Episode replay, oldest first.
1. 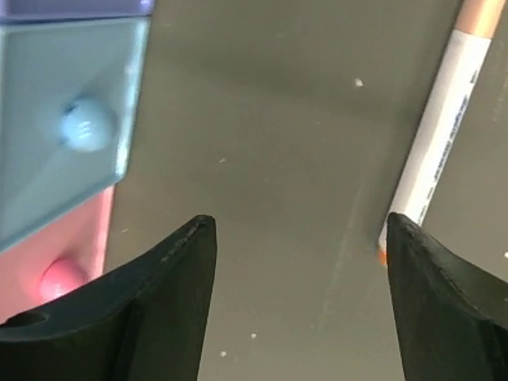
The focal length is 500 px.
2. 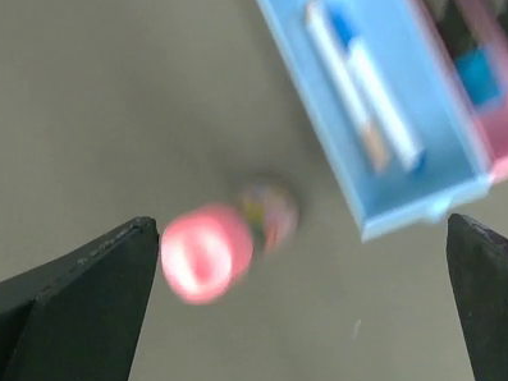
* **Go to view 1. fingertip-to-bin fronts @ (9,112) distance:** 9.1 centimetres.
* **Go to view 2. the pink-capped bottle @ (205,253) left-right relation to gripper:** Left.
